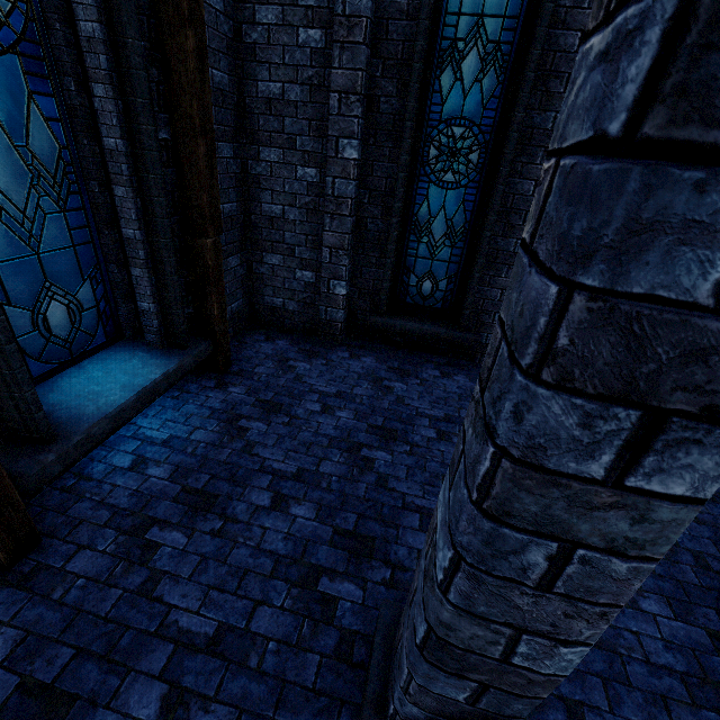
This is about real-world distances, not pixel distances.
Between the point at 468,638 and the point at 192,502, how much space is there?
288 centimetres

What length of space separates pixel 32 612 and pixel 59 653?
0.39m

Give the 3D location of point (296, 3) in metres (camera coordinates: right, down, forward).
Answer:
(-0.76, -4.27, 4.31)

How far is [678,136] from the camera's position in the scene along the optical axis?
1.64 feet

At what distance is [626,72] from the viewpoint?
53 centimetres

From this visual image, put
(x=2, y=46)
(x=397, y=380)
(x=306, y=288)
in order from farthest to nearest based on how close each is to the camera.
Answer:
(x=306, y=288)
(x=397, y=380)
(x=2, y=46)

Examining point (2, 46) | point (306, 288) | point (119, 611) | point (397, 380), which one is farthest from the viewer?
point (306, 288)

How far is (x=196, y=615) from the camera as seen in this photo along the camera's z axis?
2529 mm

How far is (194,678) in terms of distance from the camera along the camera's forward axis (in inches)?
88.0

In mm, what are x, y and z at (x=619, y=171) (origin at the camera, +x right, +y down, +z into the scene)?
(397, -289, 552)

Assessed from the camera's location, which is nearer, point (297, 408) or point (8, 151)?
point (8, 151)

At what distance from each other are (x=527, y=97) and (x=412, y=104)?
4.49ft

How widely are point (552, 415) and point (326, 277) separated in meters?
5.32

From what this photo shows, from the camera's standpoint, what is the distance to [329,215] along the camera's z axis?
5320 mm

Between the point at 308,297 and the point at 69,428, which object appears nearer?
the point at 69,428

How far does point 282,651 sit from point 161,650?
30.7 inches

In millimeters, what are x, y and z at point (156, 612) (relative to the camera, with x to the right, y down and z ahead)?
(-1423, 1770, 2523)

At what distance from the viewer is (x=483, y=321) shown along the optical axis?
5.83 metres

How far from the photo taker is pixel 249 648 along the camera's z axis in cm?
240

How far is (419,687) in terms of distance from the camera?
1.44m

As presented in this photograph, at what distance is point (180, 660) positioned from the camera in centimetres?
231

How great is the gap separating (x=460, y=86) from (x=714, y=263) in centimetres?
541
